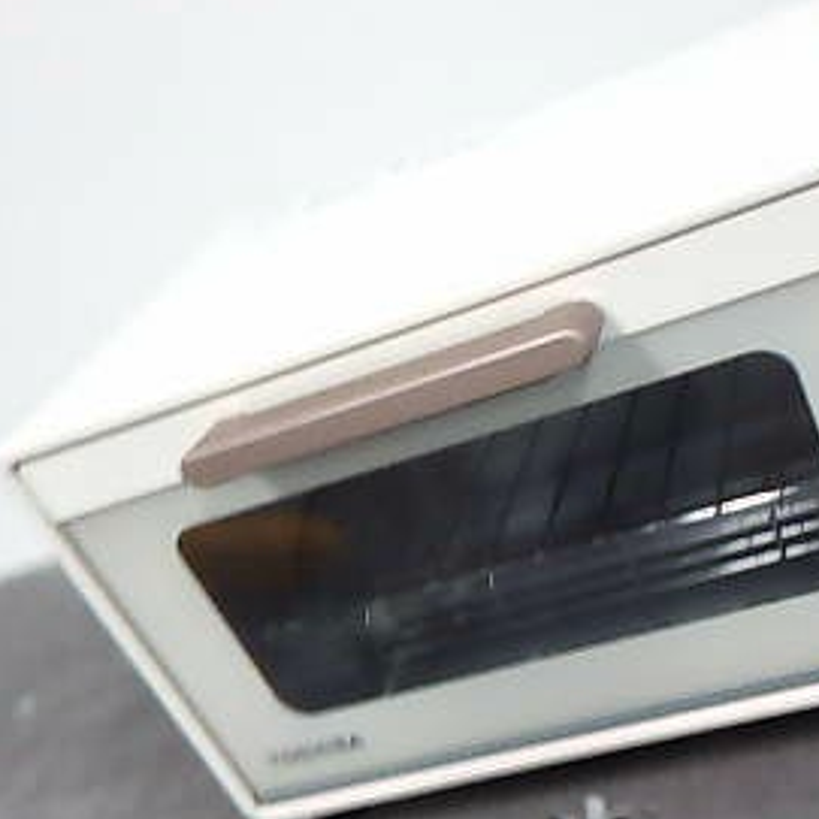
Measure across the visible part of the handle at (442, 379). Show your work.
True size ~ 13.3 cm
Endpoints: (183, 467), (601, 326)
Size in the image = sqrt((601 - 183)**2 + (467 - 326)**2) = 441 px
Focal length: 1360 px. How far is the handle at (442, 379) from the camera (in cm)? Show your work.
Distance = focal length * true size / size in the image = 1360 * 13.3 / 441 = 41.0 cm
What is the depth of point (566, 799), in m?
0.52
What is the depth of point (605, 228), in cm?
39.1
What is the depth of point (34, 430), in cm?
45.1
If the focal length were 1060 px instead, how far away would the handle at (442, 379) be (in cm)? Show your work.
Distance = focal length * true size / size in the image = 1060 * 13.3 / 441 = 32.0 cm
